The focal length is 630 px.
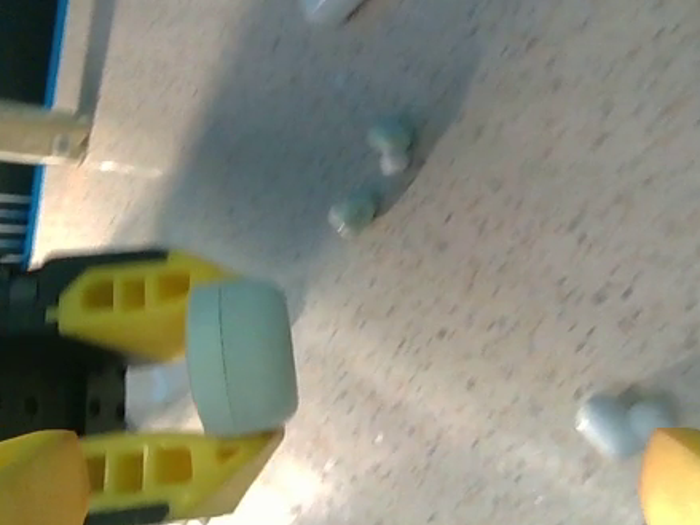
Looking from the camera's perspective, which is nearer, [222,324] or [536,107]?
[222,324]

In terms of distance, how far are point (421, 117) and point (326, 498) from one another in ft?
0.629

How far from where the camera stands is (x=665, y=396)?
19.6 centimetres

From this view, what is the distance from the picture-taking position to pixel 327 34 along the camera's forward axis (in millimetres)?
319

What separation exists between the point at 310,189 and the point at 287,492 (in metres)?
0.162

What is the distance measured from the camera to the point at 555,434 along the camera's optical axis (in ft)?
0.736

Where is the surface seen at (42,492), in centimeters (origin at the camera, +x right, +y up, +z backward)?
(-4.1, -3.0, -8.4)

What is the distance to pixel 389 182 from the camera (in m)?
0.286

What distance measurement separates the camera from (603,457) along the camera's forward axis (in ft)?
0.694

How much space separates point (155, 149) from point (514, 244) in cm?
32.0

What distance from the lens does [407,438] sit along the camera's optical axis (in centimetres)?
27.7

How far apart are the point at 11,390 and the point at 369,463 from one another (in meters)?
0.160

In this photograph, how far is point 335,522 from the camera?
311mm

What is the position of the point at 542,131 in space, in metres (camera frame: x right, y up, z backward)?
(0.071, 0.048, -0.228)

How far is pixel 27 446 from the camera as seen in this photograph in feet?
0.281

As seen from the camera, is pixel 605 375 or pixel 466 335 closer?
pixel 605 375

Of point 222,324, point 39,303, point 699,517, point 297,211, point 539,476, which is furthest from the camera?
point 297,211

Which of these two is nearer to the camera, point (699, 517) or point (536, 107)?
point (699, 517)

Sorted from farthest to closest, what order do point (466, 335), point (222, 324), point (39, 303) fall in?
point (466, 335) > point (39, 303) > point (222, 324)

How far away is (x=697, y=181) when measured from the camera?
0.620 ft

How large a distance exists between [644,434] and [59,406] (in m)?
0.188

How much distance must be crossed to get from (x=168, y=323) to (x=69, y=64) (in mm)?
527

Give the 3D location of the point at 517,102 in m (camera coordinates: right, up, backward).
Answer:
(0.064, 0.061, -0.236)
